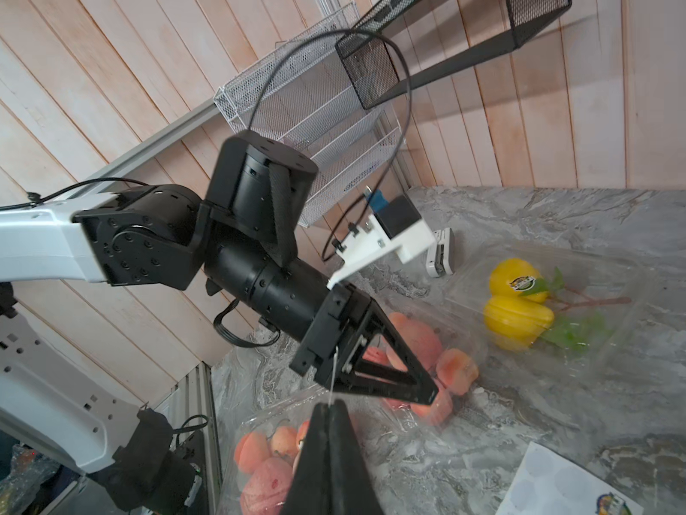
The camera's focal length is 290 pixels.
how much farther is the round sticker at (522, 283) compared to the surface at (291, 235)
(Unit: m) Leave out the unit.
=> 0.122
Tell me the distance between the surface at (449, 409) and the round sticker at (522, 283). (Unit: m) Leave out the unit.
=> 0.154
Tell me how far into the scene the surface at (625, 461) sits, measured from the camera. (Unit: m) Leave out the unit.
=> 0.243
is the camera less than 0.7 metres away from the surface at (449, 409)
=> Yes
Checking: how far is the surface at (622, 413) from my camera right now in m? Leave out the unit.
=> 0.265
